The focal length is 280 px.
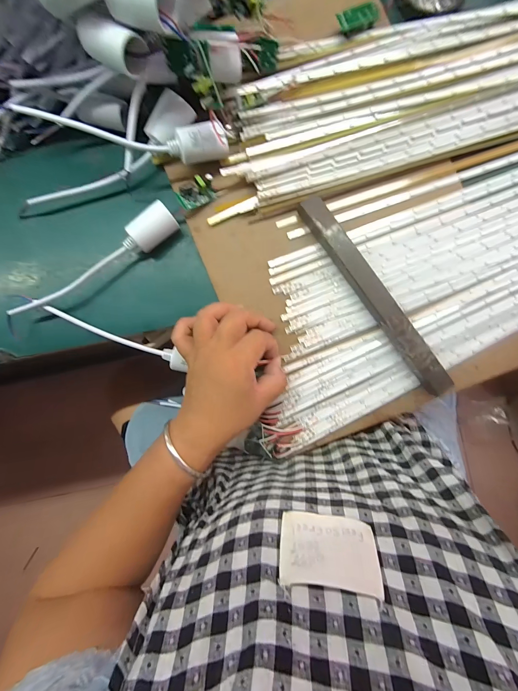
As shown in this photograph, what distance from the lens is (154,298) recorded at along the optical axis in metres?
0.28

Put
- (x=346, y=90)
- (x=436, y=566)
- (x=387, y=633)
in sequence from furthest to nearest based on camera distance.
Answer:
(x=346, y=90), (x=436, y=566), (x=387, y=633)

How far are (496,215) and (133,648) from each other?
43.4cm

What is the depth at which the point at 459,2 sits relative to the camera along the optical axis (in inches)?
10.72

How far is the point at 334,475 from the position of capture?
0.807 feet

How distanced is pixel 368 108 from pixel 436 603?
1.242 feet

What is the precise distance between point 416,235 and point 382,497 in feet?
0.79

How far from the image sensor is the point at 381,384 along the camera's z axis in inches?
10.88

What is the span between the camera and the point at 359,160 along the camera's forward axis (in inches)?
10.54

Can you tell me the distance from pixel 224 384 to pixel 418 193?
0.27 m

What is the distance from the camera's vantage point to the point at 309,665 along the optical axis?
13.4cm

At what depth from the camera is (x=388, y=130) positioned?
26.3 centimetres

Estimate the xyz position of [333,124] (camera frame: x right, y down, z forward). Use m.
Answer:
(0.070, -0.210, 0.264)

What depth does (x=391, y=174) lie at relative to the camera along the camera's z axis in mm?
270

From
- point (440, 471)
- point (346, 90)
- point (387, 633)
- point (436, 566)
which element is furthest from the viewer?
point (346, 90)

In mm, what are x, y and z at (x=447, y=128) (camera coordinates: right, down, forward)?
(181, -207, 266)

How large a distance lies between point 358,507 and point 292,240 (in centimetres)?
23.4

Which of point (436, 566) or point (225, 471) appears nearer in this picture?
point (436, 566)

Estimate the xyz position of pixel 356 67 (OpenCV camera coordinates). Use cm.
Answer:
(9.5, -27.0, 27.1)

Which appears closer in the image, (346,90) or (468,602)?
(468,602)

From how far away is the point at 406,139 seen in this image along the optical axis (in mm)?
267

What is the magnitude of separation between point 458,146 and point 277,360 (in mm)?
269
